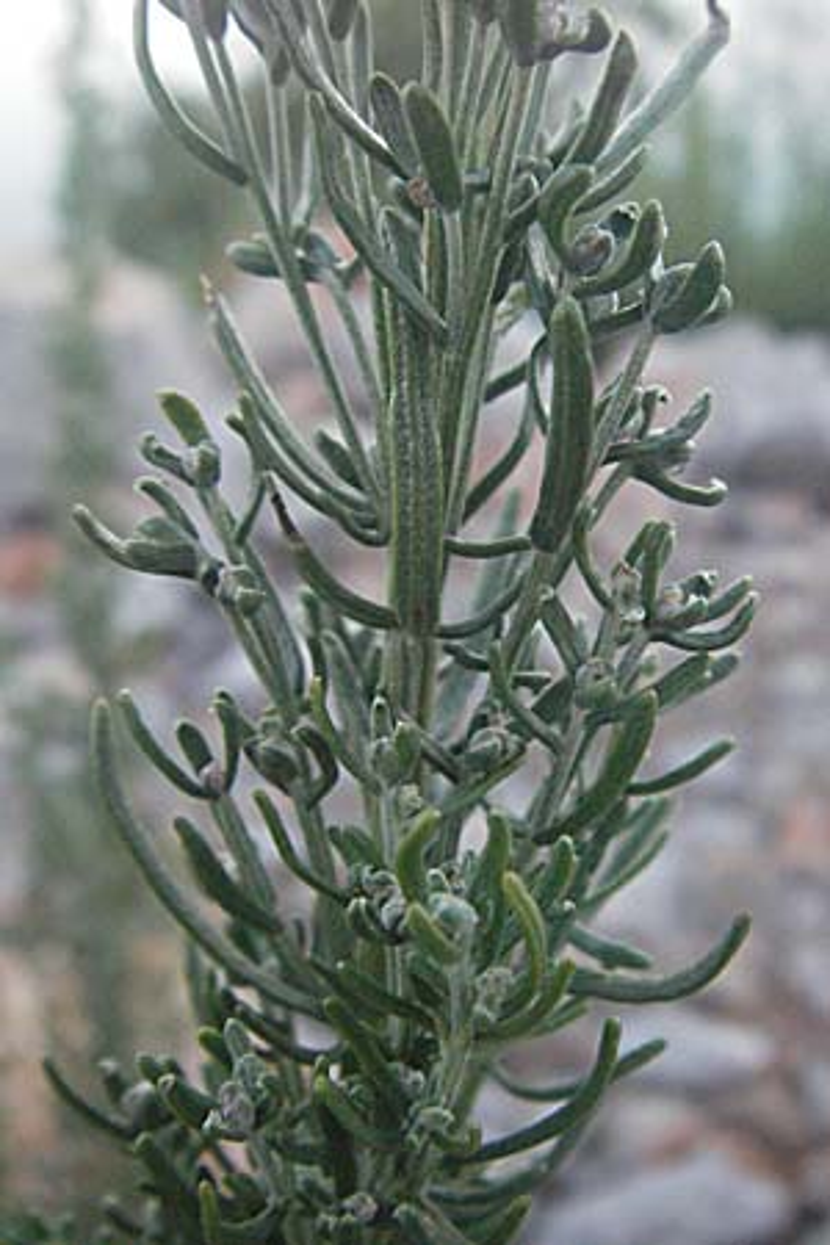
the rock near <704, 1052> distance to camera = 1.41 m
